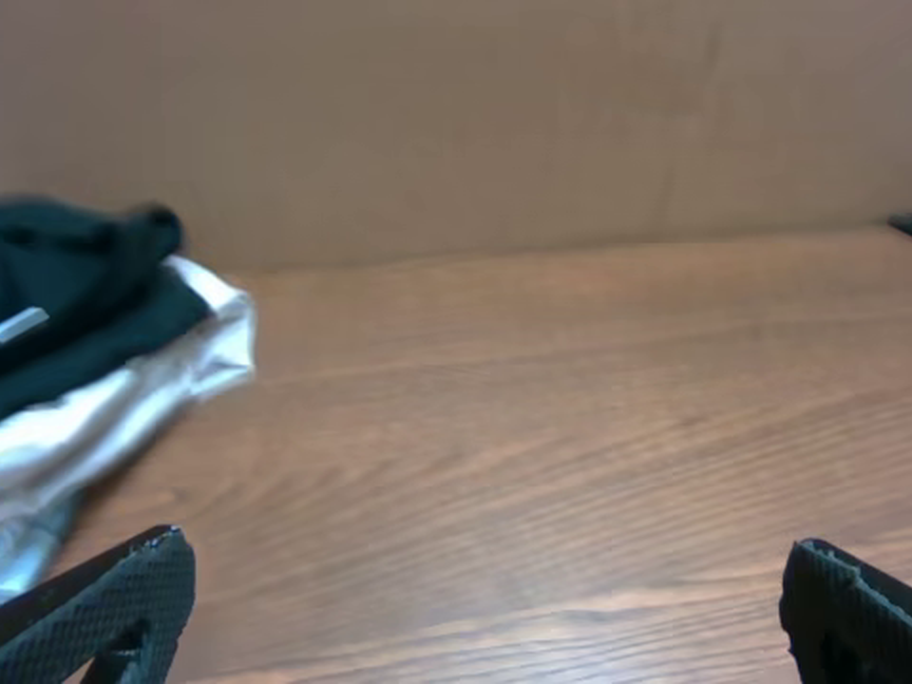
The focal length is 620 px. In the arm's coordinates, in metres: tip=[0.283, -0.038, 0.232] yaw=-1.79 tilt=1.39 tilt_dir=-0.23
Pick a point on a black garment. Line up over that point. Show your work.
Black garment: pixel (6, 257)
Spot straight below the gripper: below the image
Offset right in the image ≈ -0.276 m
Offset up in the image ≈ 0.259 m
Image right, in the arm's axes = (cos(yaw), sin(yaw)) = (cos(-1.79), sin(-1.79)) = (-0.217, -0.976)
Image up, in the arm's axes = (-sin(yaw), cos(yaw)) = (0.976, -0.217)
Move = offset right × image right + offset up × image up = -0.276 × (-0.217, -0.976) + 0.259 × (0.976, -0.217) = (0.313, 0.213) m
Target = tip + move = (0.283, -0.038) + (0.313, 0.213) = (0.596, 0.175) m
Distance to move = √(0.313² + 0.213²) = 0.379 m
Lined up before moving (within 0.02 m)? 0.379 ≥ 0.02, so no
